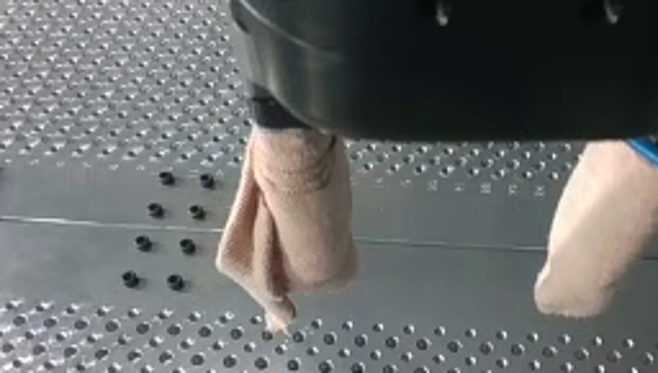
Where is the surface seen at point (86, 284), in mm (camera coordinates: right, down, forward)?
(-161, 66, 540)

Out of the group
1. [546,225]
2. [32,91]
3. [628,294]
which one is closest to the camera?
[628,294]

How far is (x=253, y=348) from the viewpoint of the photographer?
500 millimetres

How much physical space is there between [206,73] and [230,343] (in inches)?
10.32

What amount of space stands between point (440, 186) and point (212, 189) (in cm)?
16.9

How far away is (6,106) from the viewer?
66.1 centimetres

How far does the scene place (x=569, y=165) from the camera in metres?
0.577

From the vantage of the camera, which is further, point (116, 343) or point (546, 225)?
point (546, 225)

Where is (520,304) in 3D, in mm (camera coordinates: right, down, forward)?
(126, 78, 502)

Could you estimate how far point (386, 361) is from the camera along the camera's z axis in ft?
1.587

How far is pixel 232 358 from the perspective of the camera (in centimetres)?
49.7

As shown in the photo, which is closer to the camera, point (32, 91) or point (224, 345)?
point (224, 345)

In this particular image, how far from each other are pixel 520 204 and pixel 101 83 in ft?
1.175

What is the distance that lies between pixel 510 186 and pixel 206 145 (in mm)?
235

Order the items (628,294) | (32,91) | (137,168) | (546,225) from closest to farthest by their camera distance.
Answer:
(628,294)
(546,225)
(137,168)
(32,91)

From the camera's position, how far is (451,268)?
525 mm

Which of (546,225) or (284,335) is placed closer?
(284,335)

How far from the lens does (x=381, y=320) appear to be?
504 mm

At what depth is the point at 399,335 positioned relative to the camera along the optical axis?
495mm

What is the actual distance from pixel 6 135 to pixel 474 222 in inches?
14.51

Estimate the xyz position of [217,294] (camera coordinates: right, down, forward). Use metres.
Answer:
(-0.074, 0.072, 0.527)

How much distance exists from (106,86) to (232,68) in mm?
102

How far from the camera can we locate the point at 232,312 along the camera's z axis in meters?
0.517
